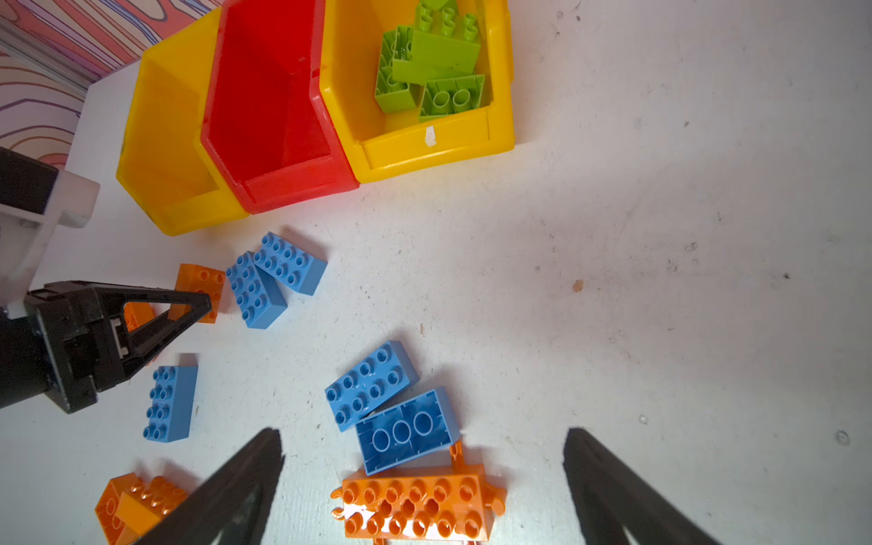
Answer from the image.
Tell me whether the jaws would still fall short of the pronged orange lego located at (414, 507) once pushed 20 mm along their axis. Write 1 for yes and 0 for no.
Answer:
1
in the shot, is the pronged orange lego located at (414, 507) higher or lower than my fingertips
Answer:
lower
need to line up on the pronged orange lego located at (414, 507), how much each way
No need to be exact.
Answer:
6 mm left, then 118 mm down
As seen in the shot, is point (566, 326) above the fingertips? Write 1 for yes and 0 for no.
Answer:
1
